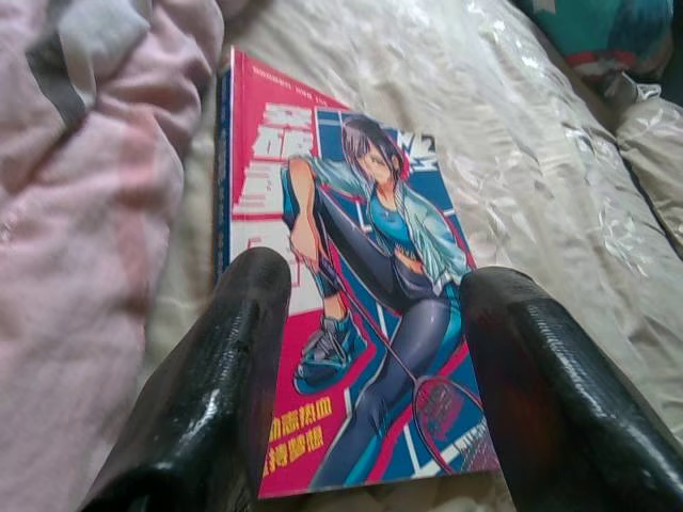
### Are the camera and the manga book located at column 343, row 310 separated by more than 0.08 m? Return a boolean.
True

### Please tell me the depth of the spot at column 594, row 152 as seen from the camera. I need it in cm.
The camera sees the spot at column 594, row 152 at a depth of 78.2 cm.

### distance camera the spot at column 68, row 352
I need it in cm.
In camera coordinates, the spot at column 68, row 352 has a depth of 10.8 cm.

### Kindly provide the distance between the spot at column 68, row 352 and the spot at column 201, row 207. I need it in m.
The spot at column 201, row 207 lies at a distance from the spot at column 68, row 352 of about 0.080 m.

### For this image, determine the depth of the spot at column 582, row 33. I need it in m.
From where the picture was taken, the spot at column 582, row 33 is about 0.846 m away.

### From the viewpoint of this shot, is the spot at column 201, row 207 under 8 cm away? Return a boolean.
False

